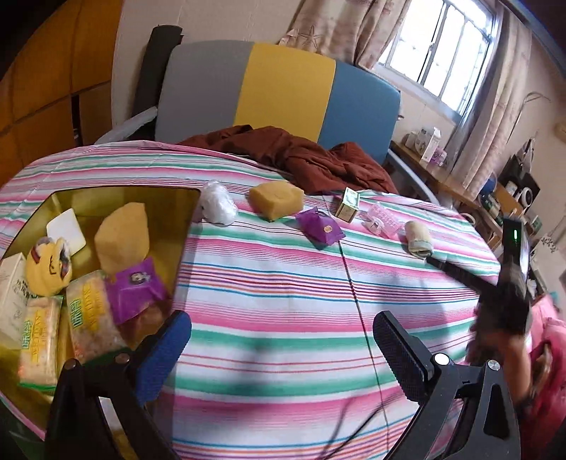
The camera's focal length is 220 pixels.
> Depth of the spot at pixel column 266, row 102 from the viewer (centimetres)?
About 77.4 cm.
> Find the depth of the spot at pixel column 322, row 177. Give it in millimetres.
About 394 mm.
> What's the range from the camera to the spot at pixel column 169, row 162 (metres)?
About 0.377 m.
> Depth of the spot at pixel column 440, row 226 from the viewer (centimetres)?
About 49.4 cm.
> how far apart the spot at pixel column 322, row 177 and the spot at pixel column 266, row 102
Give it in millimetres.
About 630 mm.
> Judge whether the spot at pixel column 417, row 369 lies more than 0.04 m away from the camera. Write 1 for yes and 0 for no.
1
